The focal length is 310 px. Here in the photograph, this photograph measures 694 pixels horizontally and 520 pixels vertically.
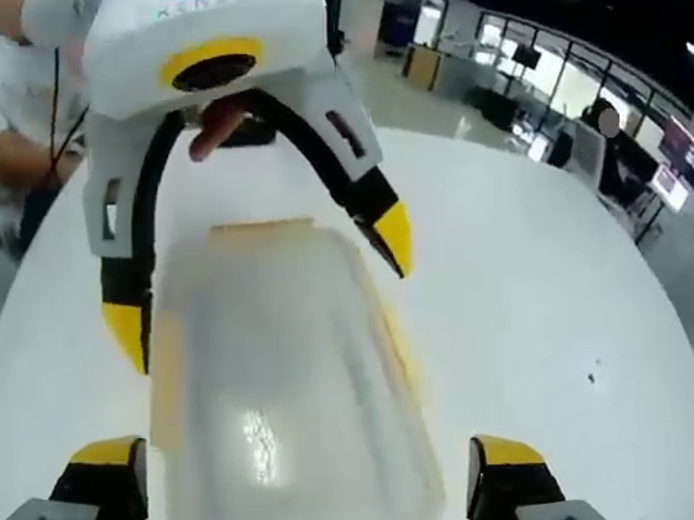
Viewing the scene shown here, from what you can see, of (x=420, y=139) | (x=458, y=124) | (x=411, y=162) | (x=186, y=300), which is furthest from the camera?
(x=458, y=124)

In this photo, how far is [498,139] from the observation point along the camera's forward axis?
10.836 feet

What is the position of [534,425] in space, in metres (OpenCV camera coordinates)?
(0.163, 0.130, 0.198)

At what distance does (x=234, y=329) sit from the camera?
0.21m

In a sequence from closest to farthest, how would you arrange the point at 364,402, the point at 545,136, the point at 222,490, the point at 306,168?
the point at 222,490
the point at 364,402
the point at 306,168
the point at 545,136

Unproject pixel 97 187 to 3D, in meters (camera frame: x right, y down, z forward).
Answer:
(-0.099, -0.034, 0.094)

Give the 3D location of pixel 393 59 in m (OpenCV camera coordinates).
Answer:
(0.888, -3.368, 4.366)

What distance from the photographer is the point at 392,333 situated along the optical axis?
234mm

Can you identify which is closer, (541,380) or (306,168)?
(541,380)

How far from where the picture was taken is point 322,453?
159 mm

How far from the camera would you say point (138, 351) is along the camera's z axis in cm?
13.1

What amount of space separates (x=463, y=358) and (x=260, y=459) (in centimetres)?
17.1

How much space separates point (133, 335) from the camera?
12.5cm

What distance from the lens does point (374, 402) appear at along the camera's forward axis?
0.19m

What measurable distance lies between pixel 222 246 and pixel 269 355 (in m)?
0.12

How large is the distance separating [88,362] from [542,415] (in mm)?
370

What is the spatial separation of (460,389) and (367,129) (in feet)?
0.62

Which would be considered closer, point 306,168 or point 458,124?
point 306,168

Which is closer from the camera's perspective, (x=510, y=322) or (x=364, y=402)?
(x=364, y=402)

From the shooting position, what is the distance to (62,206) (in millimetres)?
263

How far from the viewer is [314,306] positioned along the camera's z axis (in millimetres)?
236

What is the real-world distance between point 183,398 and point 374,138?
18.8 cm

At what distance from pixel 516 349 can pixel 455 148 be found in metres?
0.44
